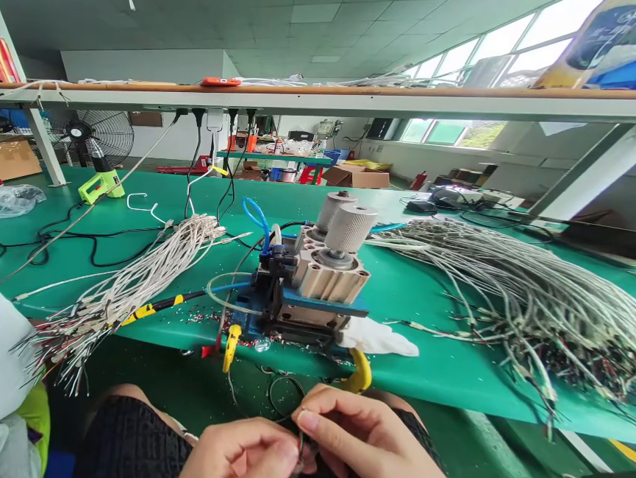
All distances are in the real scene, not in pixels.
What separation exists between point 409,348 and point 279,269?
235 millimetres

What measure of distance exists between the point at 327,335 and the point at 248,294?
0.147 m

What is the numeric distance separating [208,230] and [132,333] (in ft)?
1.159

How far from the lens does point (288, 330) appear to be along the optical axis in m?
0.318

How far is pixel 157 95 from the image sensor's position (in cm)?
38.3

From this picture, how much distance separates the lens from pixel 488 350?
479 mm

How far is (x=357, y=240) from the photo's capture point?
226mm

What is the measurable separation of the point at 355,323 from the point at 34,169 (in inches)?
71.32

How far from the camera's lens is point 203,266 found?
46.3 cm

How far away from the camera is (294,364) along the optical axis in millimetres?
343

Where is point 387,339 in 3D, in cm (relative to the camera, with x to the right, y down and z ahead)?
(7.3, 16.1, 35.0)

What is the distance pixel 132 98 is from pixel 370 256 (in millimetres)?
750

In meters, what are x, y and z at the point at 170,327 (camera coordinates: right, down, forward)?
(-0.215, 0.186, 0.310)

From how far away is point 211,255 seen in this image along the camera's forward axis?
507 millimetres

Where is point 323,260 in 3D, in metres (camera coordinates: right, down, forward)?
(0.003, 0.027, 0.247)

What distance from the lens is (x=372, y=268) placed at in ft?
2.091

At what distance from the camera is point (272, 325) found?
314mm
